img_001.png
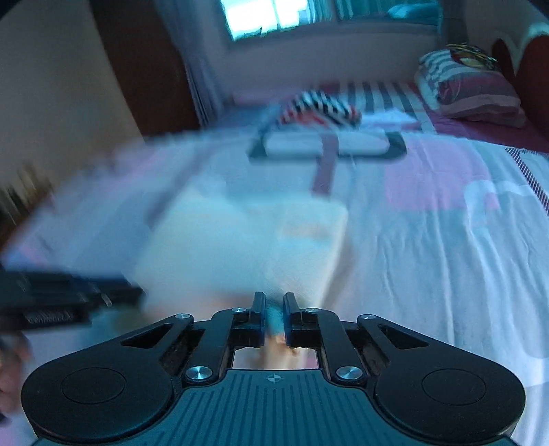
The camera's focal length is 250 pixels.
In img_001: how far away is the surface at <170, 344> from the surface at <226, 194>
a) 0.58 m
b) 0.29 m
b) 0.29 m
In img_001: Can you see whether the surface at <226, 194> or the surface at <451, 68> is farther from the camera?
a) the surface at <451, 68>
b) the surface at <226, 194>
a) the surface at <451, 68>
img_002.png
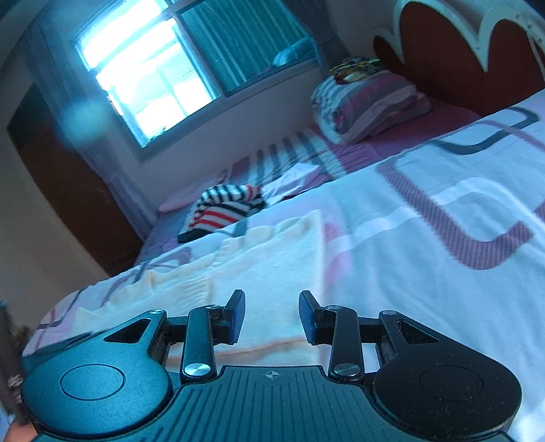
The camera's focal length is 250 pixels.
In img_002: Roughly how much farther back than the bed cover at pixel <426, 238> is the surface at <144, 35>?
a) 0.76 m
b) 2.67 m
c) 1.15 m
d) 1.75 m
c) 1.15 m
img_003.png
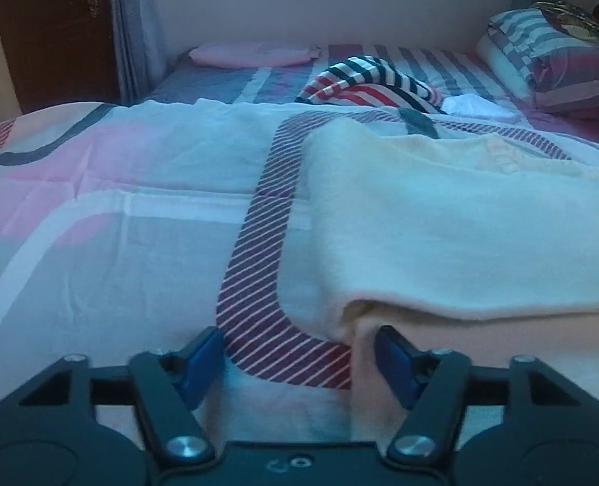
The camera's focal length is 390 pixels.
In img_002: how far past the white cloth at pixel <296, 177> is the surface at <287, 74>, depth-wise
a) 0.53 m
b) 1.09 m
a) 0.53 m
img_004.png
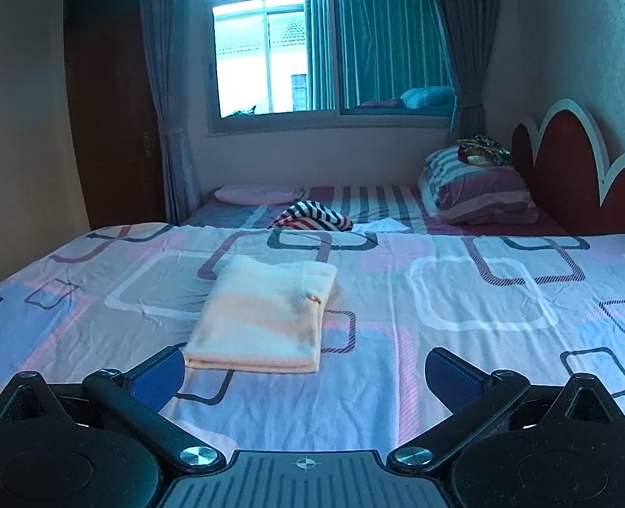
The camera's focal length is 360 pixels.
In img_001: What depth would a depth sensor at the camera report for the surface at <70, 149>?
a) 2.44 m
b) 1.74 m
b) 1.74 m
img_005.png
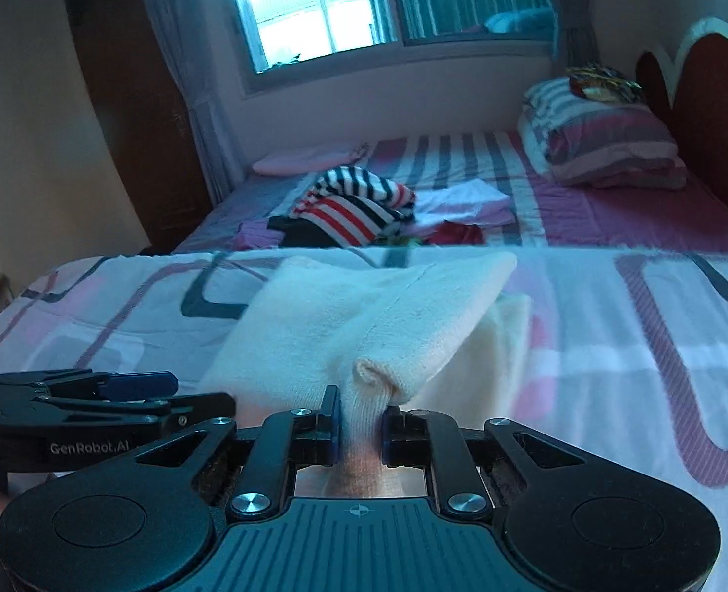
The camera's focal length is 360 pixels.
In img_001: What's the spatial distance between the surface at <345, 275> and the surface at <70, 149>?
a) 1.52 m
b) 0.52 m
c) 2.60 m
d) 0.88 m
c) 2.60 m
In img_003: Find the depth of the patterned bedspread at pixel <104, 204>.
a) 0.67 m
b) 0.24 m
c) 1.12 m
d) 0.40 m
b) 0.24 m
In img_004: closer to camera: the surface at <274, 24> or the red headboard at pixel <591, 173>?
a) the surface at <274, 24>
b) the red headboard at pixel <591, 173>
b) the red headboard at pixel <591, 173>
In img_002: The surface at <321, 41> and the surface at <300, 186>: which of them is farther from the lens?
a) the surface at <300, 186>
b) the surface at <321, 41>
b) the surface at <321, 41>
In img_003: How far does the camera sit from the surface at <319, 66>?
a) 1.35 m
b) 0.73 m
a) 1.35 m
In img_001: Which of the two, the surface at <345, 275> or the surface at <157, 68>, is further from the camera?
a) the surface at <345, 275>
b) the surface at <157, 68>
b) the surface at <157, 68>
